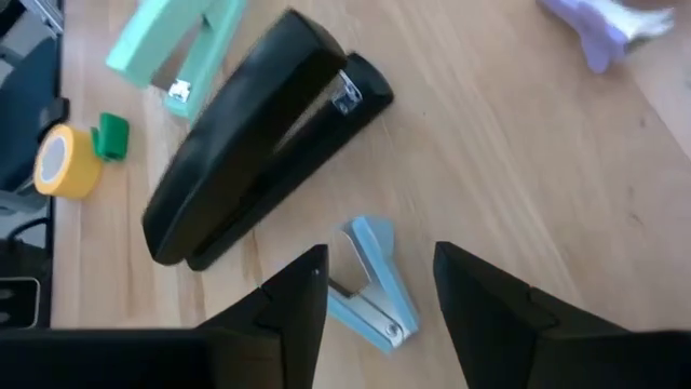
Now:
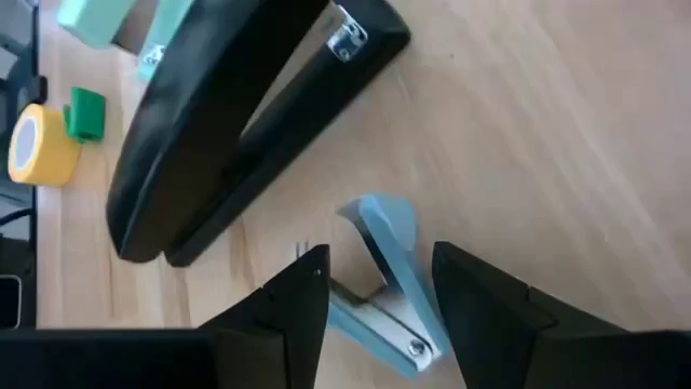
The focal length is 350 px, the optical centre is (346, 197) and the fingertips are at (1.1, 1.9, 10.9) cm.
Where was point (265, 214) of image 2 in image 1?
[273, 229]
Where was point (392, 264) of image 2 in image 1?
[375, 266]
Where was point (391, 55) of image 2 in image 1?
[378, 110]
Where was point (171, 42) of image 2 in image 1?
[216, 90]
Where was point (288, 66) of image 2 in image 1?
[302, 116]
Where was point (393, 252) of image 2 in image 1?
[376, 258]
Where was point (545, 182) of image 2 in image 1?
[486, 211]
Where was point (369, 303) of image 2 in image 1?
[358, 295]
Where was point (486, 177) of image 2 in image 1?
[445, 206]
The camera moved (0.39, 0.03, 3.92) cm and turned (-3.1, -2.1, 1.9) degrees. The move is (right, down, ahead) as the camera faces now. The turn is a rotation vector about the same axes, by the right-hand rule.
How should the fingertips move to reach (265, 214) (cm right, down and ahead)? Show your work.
In image 1: (273, 229)
Lens distortion: small
Corrected for the turn = (273, 229) rotated by (3.1, 2.1, -1.9) degrees = (287, 212)
Disparity in x = 287 − 265 = 22 px
Pixels from centre = 287 − 346 = -59 px
Depth = (focal length × move right − pixels from centre × move ahead) / disparity = (350 × 0.39 − (-59) × 3.92) / 22 = (136.5 − (-231.28)) / 22 = 367.78 / 22 = 16.7 cm
Right of the camera = (x − centre x) × depth / focal length = (265 − 346) × 16.7 / 350 = -3.9 cm
Down from the camera = (y − centre y) × depth / focal length = (214 − 197) × 16.7 / 350 = 0.8 cm
From the fingertips = (right, down, depth) − fingertips = (-3.9, 0.8, 16.7) − (1.1, 1.9, 10.9) = (-5.0, -1.1, 5.8) cm
Is that point where the fingertips would close? no
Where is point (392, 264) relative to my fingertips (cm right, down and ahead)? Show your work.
In image 1: (375, 266)
Lens distortion: small
Corrected for the turn = (375, 266) rotated by (3.1, 2.1, -1.9) degrees = (390, 246)
Disparity in y = 246 − 264 = -18 px
Pixels from centre = 246 − 197 = 49 px
Depth = (focal length × move down − pixels from centre × move ahead) / disparity = (350 × 0.03 − 49 × 3.92) / (-18) = (10.5 − 192.08) / (-18) = -181.58 / (-18) = 10.1 cm
Right of the camera = (x − centre x) × depth / focal length = (392 − 346) × 10.1 / 350 = 1.3 cm
Down from the camera = (y − centre y) × depth / focal length = (264 − 197) × 10.1 / 350 = 1.9 cm
From the fingertips = (right, down, depth) − fingertips = (1.3, 1.9, 10.1) − (1.1, 1.9, 10.9) = (0.2, 0.0, -0.8) cm
Is that point where the fingertips would close? yes
